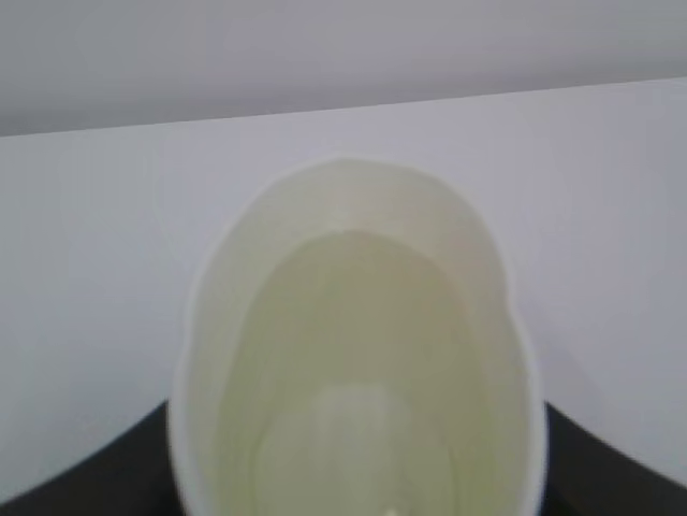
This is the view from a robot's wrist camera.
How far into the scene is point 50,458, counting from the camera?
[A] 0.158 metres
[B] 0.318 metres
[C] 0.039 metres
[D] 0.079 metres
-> [A] 0.158 metres
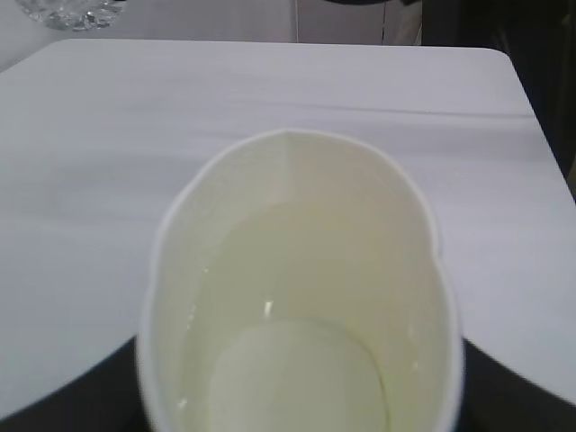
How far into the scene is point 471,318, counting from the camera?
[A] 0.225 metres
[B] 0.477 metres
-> [A] 0.225 metres
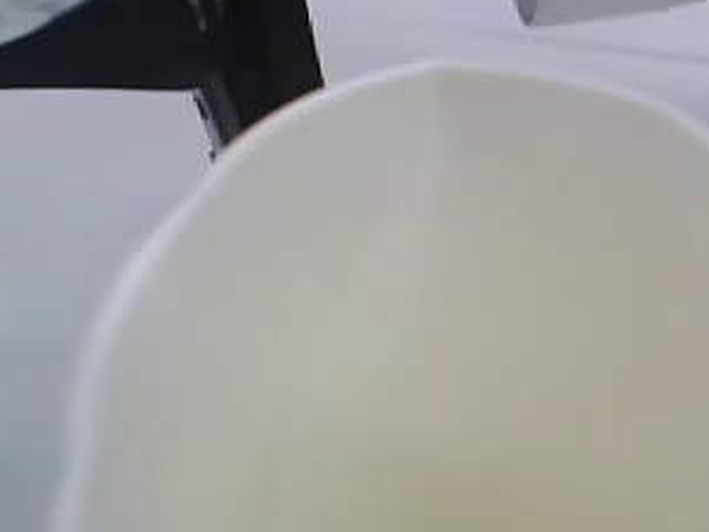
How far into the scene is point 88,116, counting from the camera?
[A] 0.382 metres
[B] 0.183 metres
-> [A] 0.382 metres
